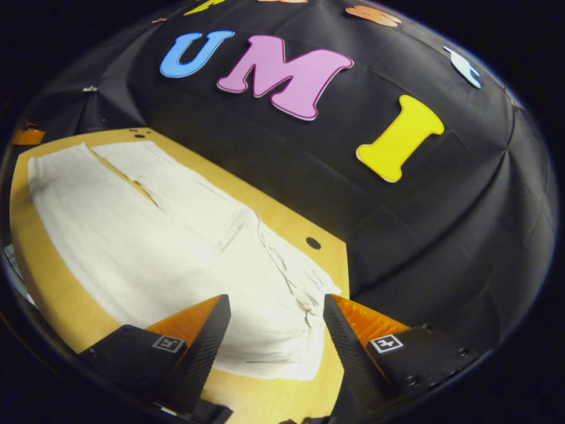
What distance separates the trousers seen at x=152, y=247 from the camera? (Unit: meters)
0.25 m.
Depth reading at the surface at x=394, y=109? (Unit: meters)
0.37 m.
Distance of the surface at x=280, y=179 from the lens? (Unit: meters)
0.62 m.
Taking the surface at x=252, y=215 as the reference, how far behind it is the surface at x=255, y=162 in depth? (Unit: meters)
0.11 m.
how far between the trousers seen at x=152, y=247 and the surface at x=252, y=215
(Unit: meters)
0.28 m.
Please estimate how far the surface at x=260, y=227 lies from the surface at x=394, y=109. (Unit: meters)
0.52 m.
How long would a straight line from the surface at x=255, y=162 to the surface at x=252, y=105 be? (Unit: meters)
0.22 m.
